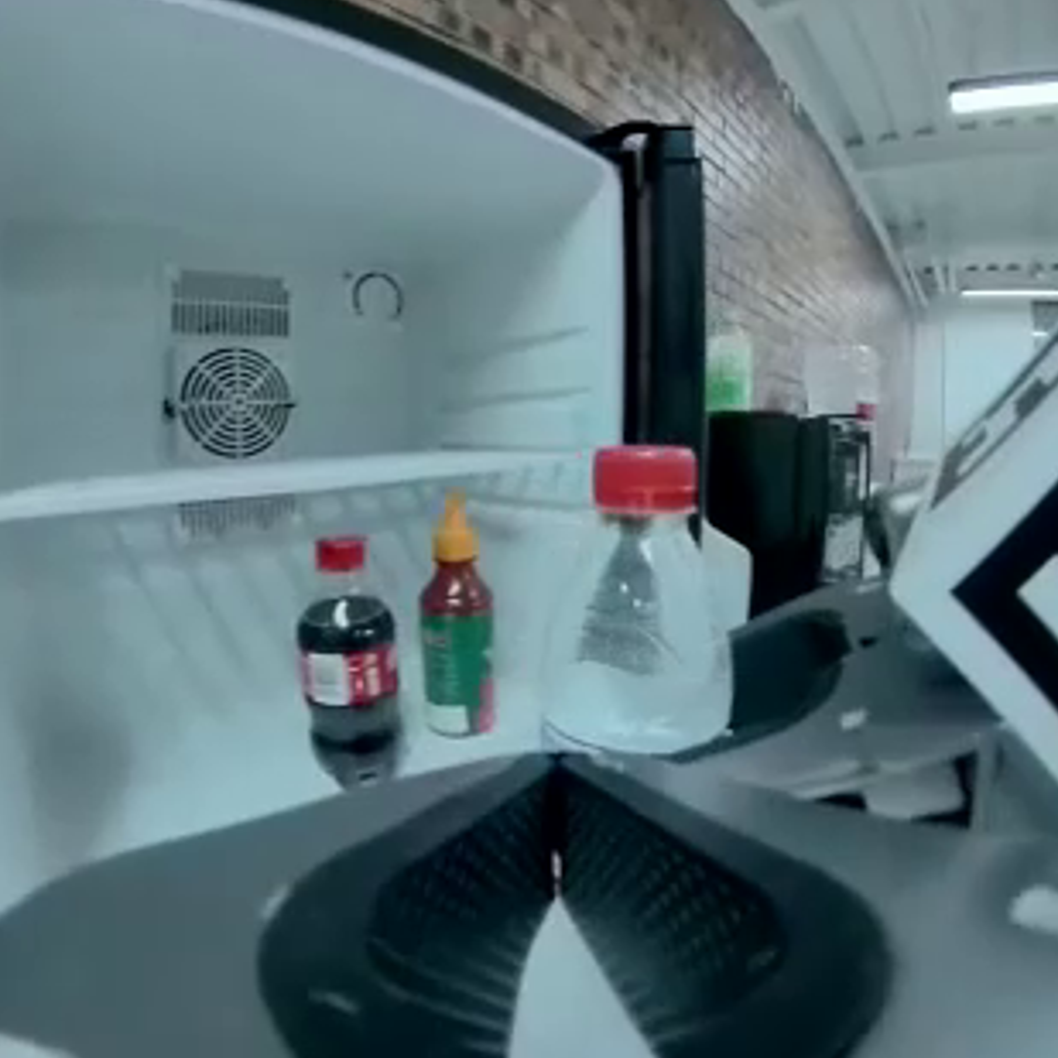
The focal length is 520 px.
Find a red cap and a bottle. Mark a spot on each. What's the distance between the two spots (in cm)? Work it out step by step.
Red cap: pixel (638, 481), depth ≈ 14.7 cm
Bottle: pixel (453, 600), depth ≈ 35.2 cm
Offset across the image ≈ 11.4 cm
Depth offset = 35.2 - 14.7 = 20.5 cm
Total distance = √(offset across the image² + depth offset²) = √(11.4² + 20.5²) = 23.5 cm
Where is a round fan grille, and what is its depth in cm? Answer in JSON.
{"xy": [234, 402], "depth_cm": 33.9}
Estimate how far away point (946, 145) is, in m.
2.28
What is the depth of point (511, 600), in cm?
41.8
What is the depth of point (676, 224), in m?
0.30
